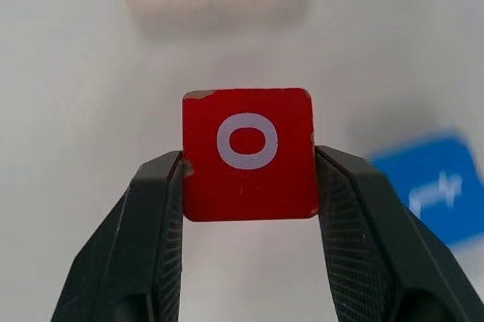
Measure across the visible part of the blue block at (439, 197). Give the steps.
Actual size ≈ 3.0 cm
Edges: (414, 143), (459, 240)
Apparent size = √((459 − 414)² + (240 − 143)²) = 107 px
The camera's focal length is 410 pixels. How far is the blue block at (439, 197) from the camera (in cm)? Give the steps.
Distance from the camera = focal length × actual size ÷ apparent size = 410 × 3.0 ÷ 107 = 11.5 cm
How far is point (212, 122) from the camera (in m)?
0.10
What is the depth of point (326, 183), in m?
0.09
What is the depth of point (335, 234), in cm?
8.3
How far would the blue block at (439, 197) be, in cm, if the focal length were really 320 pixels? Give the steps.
Distance from the camera = focal length × actual size ÷ apparent size = 320 × 3.0 ÷ 107 = 9.0 cm
